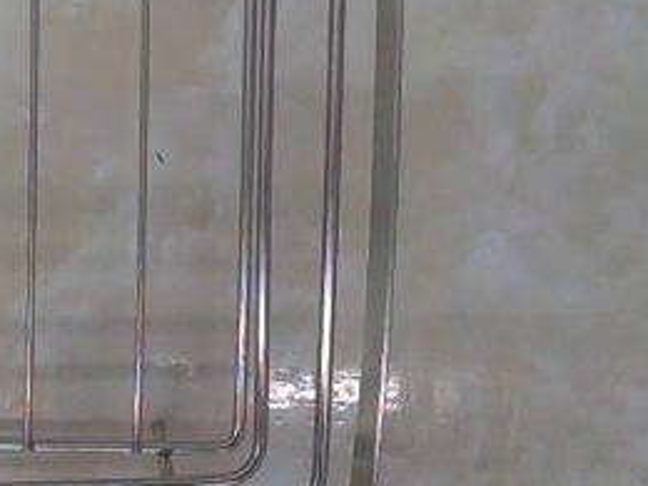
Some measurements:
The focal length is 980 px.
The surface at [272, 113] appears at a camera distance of 30 centimeters.
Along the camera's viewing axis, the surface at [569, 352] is 32 centimeters out.
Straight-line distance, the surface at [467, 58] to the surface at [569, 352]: 10 centimeters.
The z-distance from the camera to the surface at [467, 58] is 32 centimeters.
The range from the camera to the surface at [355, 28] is 31 centimeters.
